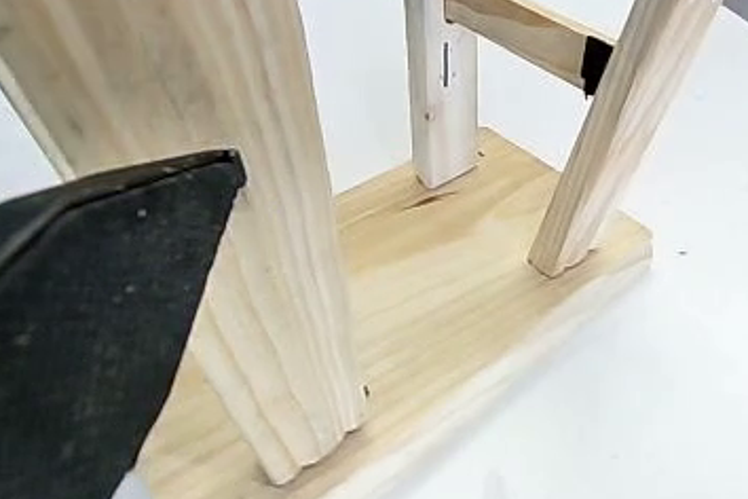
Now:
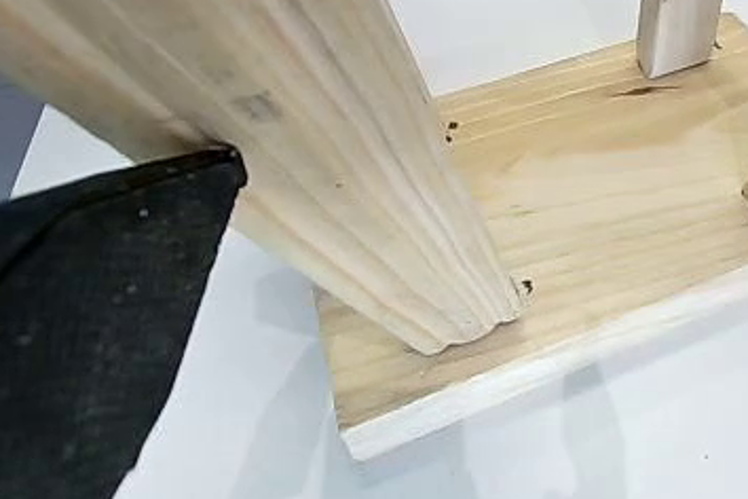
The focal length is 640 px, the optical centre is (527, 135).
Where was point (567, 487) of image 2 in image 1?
out of view
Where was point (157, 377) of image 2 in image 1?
on the gripper
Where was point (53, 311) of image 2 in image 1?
on the gripper
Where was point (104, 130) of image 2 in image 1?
on the gripper
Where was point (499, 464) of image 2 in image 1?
out of view
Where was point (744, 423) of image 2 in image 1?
out of view
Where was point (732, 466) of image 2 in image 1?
out of view
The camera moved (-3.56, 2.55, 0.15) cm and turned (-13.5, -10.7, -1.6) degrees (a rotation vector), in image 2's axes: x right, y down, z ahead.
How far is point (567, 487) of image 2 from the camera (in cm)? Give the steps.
In image 1: out of view, so can't triangulate
Depth ≈ 21.4 cm
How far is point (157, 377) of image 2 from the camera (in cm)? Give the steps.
In image 1: it moves with the camera, so can't triangulate
Depth ≈ 7.8 cm
